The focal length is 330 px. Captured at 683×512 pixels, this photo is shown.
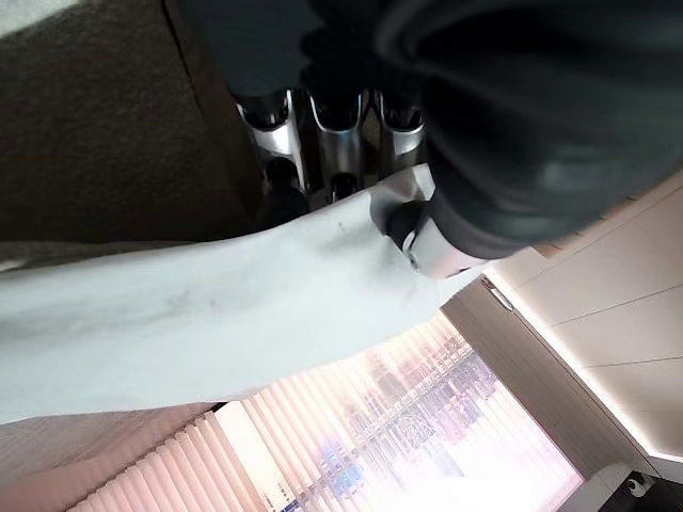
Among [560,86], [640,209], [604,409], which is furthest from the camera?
[604,409]

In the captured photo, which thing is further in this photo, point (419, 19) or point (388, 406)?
point (388, 406)

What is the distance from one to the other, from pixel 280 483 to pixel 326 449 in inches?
10.91

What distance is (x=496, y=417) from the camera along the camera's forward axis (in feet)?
5.904

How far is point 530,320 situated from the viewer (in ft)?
5.279

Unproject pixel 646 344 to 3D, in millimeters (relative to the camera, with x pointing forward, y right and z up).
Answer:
(1195, 1064, -248)

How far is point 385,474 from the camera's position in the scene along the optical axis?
5.718 ft

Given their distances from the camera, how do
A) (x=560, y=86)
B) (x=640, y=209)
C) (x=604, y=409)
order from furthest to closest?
1. (x=604, y=409)
2. (x=640, y=209)
3. (x=560, y=86)

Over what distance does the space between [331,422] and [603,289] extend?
4.634 feet

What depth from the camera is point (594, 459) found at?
5.271ft

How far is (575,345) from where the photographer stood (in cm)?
148.4

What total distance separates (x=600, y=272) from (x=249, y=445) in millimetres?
1768

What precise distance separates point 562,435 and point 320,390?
1267 mm

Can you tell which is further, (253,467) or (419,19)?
(253,467)

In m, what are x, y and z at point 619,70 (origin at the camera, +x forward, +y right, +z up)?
(0.089, 0.073, 0.055)

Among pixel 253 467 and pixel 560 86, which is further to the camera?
pixel 253 467

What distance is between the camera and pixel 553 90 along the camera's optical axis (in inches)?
3.89

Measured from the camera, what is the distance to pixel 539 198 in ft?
0.435

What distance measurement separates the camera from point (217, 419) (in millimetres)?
1788

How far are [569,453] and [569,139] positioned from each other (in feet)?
7.018

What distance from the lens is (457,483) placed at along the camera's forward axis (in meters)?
1.712

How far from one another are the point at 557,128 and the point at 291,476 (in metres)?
1.987

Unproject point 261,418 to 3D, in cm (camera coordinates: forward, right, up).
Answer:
(181.1, -47.2, -77.9)
